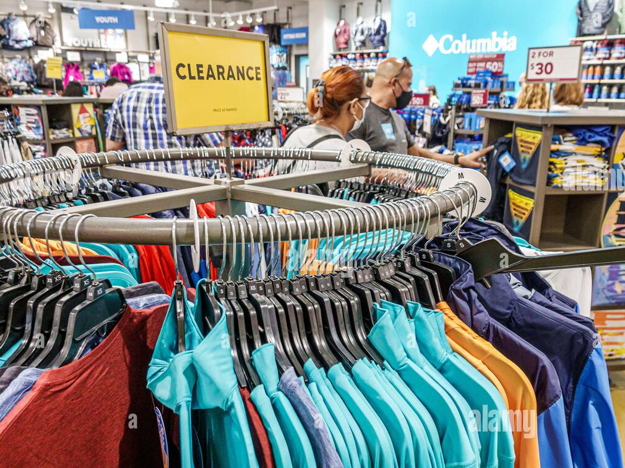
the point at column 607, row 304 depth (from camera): 3.48 m.
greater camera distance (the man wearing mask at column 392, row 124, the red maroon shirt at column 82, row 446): The man wearing mask.
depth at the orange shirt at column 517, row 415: 1.30 m.
